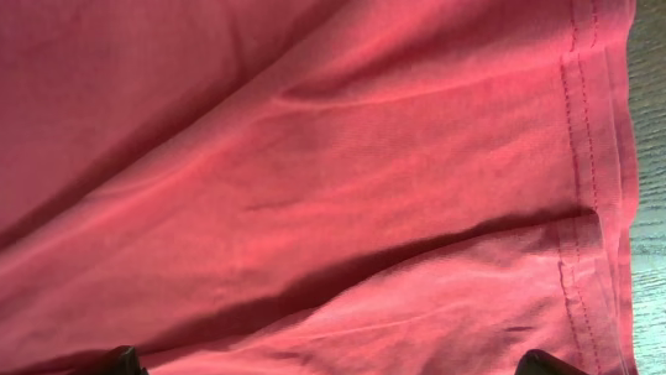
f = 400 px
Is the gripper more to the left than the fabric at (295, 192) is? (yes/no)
no
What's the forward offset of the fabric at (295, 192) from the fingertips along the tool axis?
0.108 metres
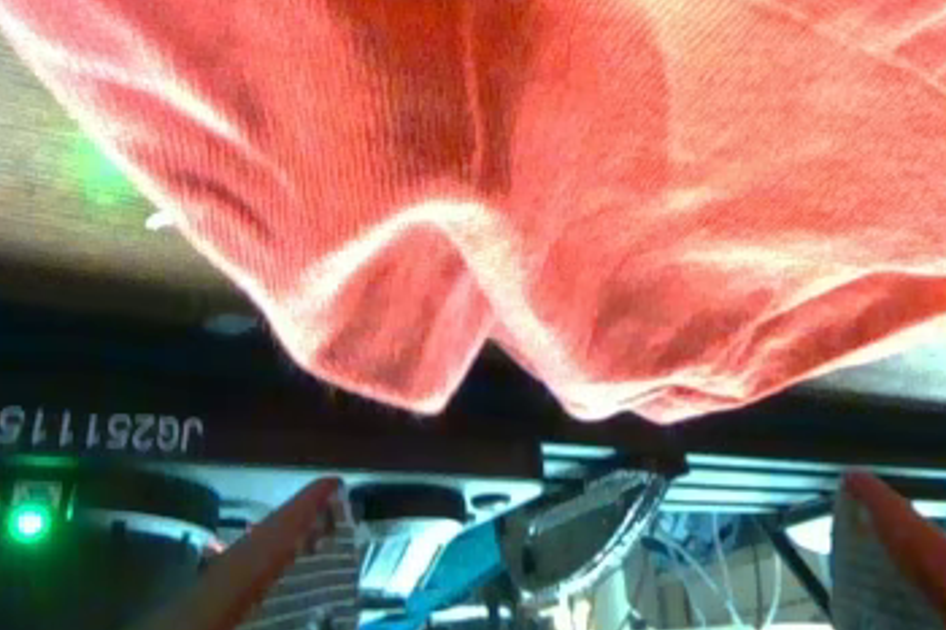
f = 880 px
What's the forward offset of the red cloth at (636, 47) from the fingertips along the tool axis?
0.037 metres
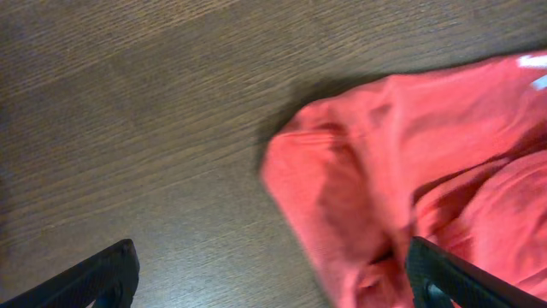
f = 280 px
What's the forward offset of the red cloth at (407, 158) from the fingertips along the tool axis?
0.106 metres
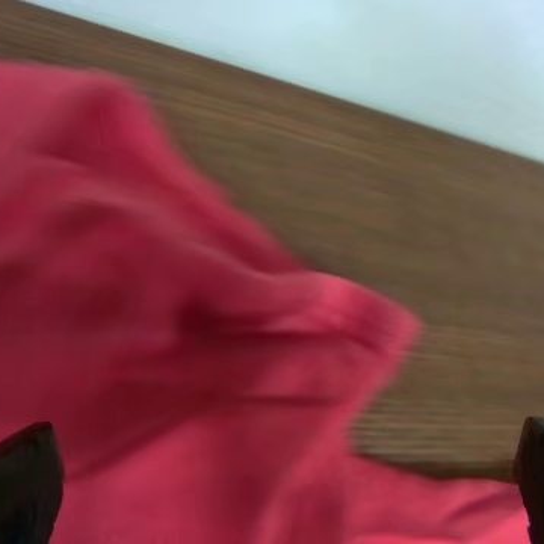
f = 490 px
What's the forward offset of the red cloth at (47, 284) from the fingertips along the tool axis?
0.041 metres
